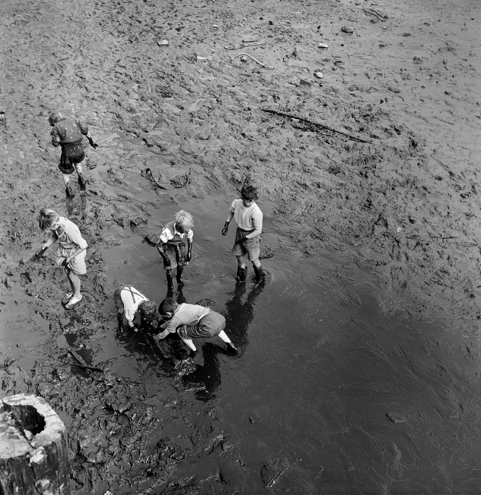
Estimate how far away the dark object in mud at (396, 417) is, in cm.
572.9
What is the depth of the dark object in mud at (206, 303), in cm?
728.7
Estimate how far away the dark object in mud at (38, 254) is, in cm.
640.2
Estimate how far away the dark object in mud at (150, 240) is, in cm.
816.8
